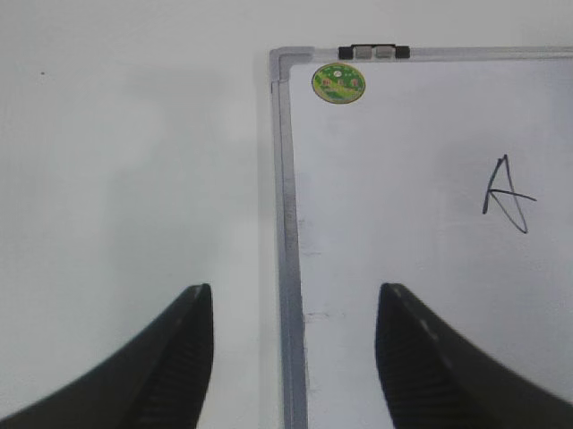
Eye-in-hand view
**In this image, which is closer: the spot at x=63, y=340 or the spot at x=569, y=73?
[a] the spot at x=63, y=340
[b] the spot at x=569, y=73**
a

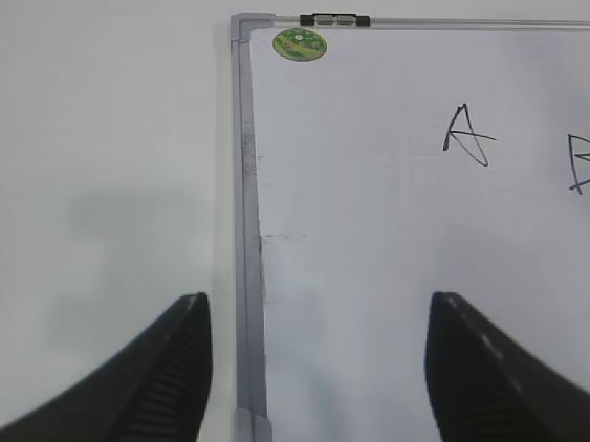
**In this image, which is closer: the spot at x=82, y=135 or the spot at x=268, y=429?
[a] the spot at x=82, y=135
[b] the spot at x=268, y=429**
b

